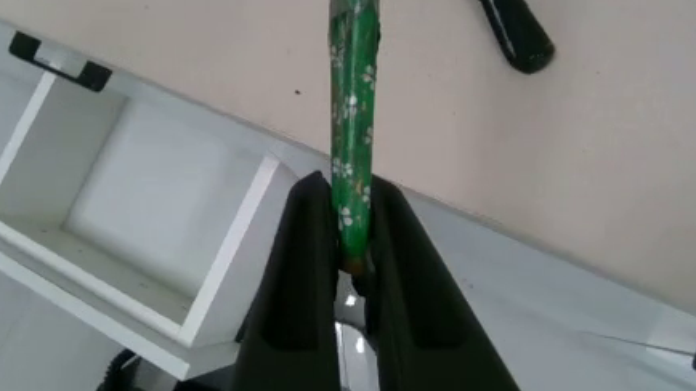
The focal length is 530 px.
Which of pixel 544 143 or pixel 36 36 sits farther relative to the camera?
pixel 36 36

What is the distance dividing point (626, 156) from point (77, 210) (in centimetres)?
71.0

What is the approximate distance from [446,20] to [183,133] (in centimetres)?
53.6

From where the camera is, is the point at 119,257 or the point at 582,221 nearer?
the point at 582,221

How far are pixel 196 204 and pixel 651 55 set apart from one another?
0.575m

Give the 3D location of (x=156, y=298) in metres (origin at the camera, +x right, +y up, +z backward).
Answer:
(-0.224, -0.121, -0.589)

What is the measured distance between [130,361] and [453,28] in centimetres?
80.3

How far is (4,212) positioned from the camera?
620 millimetres

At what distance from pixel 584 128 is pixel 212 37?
0.602 ft

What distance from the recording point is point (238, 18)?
0.879 ft

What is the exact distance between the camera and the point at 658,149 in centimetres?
22.7

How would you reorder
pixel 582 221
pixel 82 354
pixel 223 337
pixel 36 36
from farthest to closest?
pixel 82 354, pixel 223 337, pixel 36 36, pixel 582 221

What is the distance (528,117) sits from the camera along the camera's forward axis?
0.779 feet

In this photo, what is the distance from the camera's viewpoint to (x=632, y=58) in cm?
23.8

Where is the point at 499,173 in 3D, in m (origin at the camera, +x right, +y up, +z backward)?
(0.065, 0.009, -0.233)

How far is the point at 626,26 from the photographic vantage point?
24.2cm

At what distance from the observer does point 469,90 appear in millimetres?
243

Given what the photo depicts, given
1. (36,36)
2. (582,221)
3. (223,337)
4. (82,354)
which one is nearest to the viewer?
(582,221)

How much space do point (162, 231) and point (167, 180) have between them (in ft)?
0.234

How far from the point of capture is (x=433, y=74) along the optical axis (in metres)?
0.247

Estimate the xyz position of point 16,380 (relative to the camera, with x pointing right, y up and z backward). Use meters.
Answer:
(-0.744, -0.416, -1.103)

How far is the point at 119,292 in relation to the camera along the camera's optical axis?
544 mm
